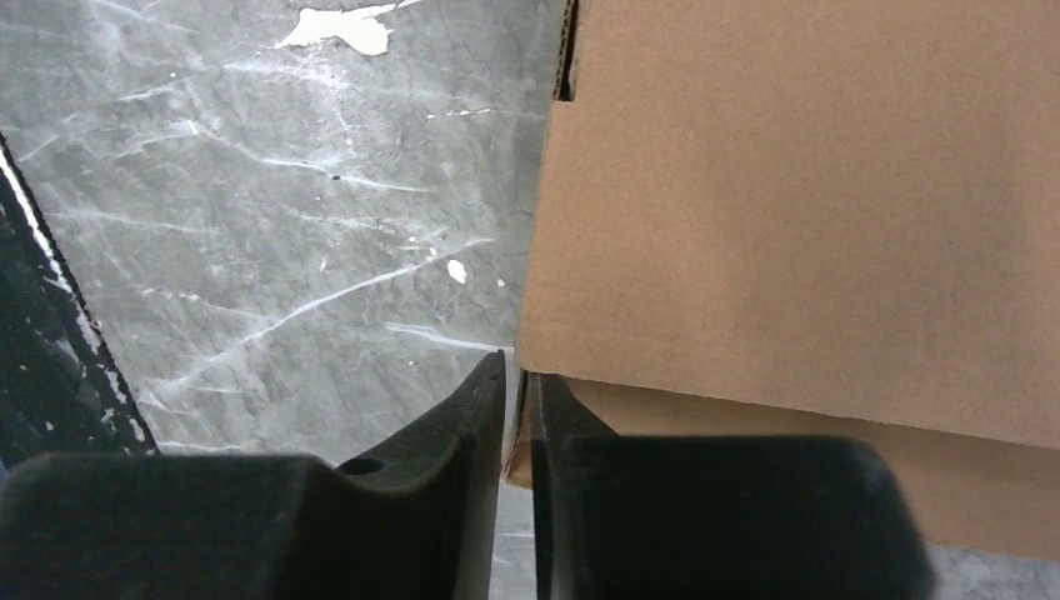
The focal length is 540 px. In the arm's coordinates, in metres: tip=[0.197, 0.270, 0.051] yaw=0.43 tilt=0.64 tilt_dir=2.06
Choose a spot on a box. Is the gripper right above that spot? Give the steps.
Box: pixel (796, 249)
Where the gripper would land: (529, 323)
Offset right in the picture: about 0.062 m
Offset up in the picture: about 0.035 m
Picture right, in the arm's axes = (cos(yaw), sin(yaw)) = (cos(0.43), sin(0.43)) = (0.909, 0.417)
Picture up, in the arm's axes = (-sin(yaw), cos(yaw)) = (-0.417, 0.909)
Move = offset right * picture right + offset up * picture up = 0.062 * (0.909, 0.417) + 0.035 * (-0.417, 0.909) = (0.042, 0.058) m
Goal = tip + move = (0.197, 0.270) + (0.042, 0.058) = (0.239, 0.328) m
Distance to move = sqrt(0.042^2 + 0.058^2) = 0.072 m
Lined up (within 0.02 m)? 0.072 >= 0.02, so no
